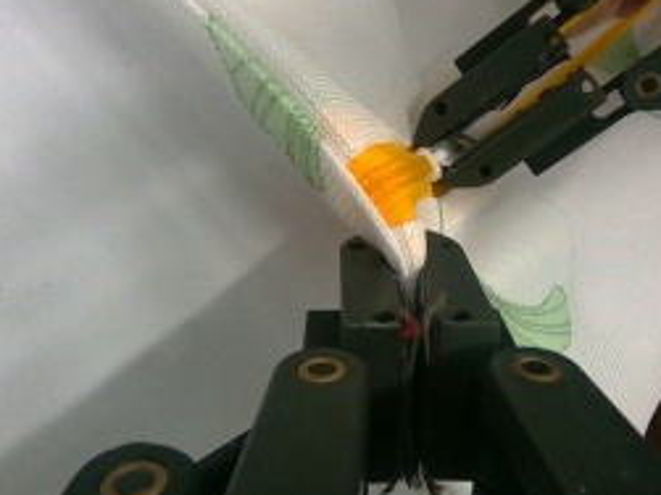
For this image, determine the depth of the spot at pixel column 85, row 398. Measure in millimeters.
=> 102 millimeters
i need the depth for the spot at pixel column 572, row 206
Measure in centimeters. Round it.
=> 16 centimeters
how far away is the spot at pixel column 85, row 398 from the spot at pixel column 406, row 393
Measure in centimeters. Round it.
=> 6 centimeters
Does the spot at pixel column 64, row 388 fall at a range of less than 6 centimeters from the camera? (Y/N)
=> N
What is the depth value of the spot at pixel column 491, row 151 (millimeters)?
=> 143 millimeters
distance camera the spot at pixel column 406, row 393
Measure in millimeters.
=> 79 millimeters
